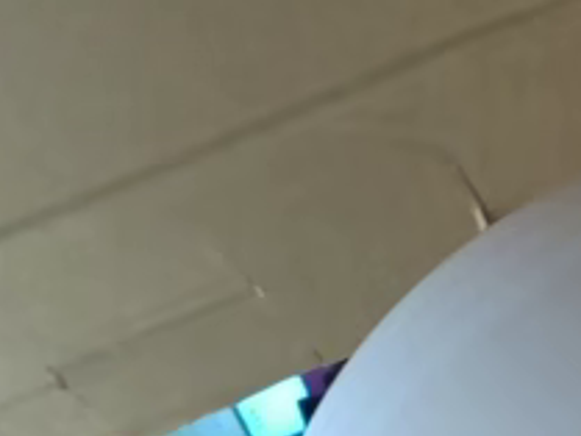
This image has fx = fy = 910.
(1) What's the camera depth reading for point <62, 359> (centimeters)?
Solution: Its depth is about 46.9 centimeters.
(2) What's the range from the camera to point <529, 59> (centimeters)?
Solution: Approximately 46.9 centimeters.
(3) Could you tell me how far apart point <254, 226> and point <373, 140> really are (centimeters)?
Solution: ~7.4 centimeters
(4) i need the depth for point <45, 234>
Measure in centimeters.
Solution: Estimated at 43.8 centimeters.
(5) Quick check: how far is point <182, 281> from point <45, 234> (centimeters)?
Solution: I get 7.4 centimeters.
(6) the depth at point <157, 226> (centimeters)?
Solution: I'd say 45.1 centimeters.
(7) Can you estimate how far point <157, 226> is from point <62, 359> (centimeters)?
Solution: Somewhere around 9.0 centimeters.
